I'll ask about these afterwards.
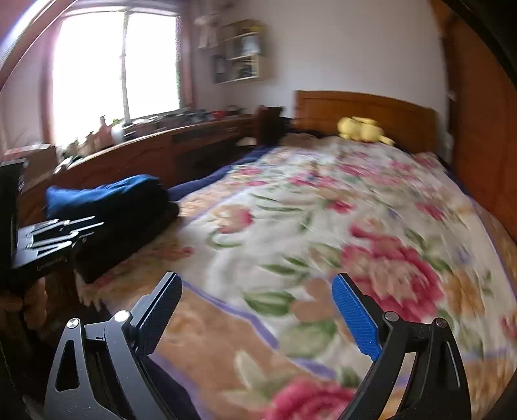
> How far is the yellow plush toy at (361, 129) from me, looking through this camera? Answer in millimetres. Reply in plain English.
In camera coordinates, the yellow plush toy at (361, 129) has a depth of 1334 mm.
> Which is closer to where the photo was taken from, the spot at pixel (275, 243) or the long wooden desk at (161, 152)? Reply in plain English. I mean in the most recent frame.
In the depth comparison of the spot at pixel (275, 243) and the long wooden desk at (161, 152), the closer one is the spot at pixel (275, 243).
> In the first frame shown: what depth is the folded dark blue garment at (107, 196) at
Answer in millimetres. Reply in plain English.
The distance from the camera to the folded dark blue garment at (107, 196) is 359 mm.
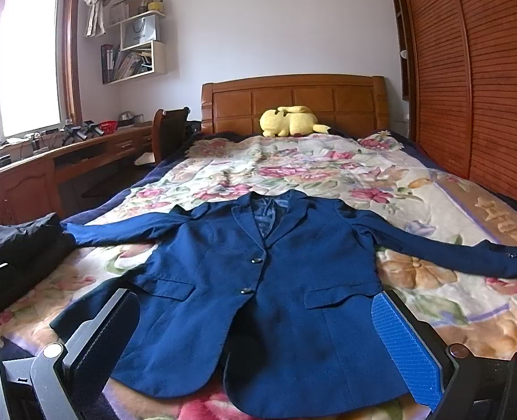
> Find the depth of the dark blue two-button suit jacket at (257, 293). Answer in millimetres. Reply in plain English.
The dark blue two-button suit jacket at (257, 293) has a depth from the camera of 424 mm.
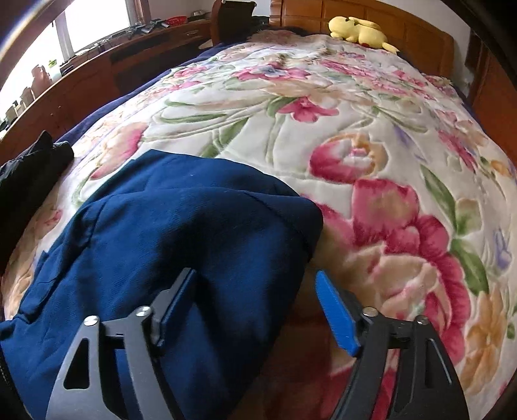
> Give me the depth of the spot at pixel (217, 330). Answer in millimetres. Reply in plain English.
The scene depth at the spot at pixel (217, 330) is 100 mm.
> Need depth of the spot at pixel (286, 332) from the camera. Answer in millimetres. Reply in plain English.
The scene depth at the spot at pixel (286, 332) is 136 mm.
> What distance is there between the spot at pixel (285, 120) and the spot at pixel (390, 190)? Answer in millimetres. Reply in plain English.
The straight-line distance between the spot at pixel (285, 120) and the spot at pixel (390, 190) is 202 mm.
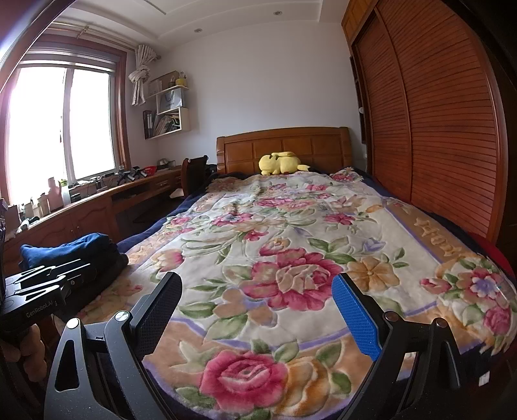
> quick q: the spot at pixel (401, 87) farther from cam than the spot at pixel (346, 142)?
no
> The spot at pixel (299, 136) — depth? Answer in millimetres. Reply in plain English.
The distance from the camera to the spot at pixel (299, 136) is 1917 mm.
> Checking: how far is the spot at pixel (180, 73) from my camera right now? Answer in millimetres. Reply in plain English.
The distance from the camera to the spot at pixel (180, 73) is 1861 mm.
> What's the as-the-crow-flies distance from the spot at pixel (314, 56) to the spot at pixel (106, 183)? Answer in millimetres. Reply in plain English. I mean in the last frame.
The estimated distance from the spot at pixel (106, 183) to the spot at pixel (314, 56) is 2559 mm.
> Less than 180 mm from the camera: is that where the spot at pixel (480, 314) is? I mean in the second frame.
no
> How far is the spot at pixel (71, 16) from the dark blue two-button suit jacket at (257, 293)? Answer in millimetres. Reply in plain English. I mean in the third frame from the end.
The distance from the spot at pixel (71, 16) to the dark blue two-button suit jacket at (257, 293) is 2384 mm.
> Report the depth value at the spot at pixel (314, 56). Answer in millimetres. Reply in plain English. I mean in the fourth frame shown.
The camera sees the spot at pixel (314, 56) at a depth of 1636 mm.
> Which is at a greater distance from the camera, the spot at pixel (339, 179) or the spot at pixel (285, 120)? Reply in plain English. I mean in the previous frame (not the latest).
Between the spot at pixel (285, 120) and the spot at pixel (339, 179), the one that lies farther from the camera is the spot at pixel (285, 120).
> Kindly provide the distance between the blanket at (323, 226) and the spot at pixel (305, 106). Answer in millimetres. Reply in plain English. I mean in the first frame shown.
The estimated distance from the spot at pixel (305, 106) to the blanket at (323, 226) is 1676 mm.
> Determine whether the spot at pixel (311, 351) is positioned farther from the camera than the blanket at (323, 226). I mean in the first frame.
no
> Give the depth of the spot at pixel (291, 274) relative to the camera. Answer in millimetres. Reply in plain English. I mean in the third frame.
The spot at pixel (291, 274) lies at roughly 122 mm from the camera.
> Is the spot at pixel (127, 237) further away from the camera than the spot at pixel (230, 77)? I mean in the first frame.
no
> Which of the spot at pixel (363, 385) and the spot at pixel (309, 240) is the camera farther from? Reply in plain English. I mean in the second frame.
Checking the spot at pixel (363, 385) against the spot at pixel (309, 240), the farther from the camera turns out to be the spot at pixel (309, 240).
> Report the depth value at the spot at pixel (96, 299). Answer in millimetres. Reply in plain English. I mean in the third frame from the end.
The range from the camera to the spot at pixel (96, 299) is 363 mm.
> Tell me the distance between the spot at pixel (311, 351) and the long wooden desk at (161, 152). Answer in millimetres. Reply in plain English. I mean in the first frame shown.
The real-world distance between the spot at pixel (311, 351) and the long wooden desk at (161, 152) is approximately 1372 mm.
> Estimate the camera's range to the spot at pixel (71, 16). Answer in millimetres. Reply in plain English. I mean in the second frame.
Seen from the camera, the spot at pixel (71, 16) lies at a depth of 1362 mm.
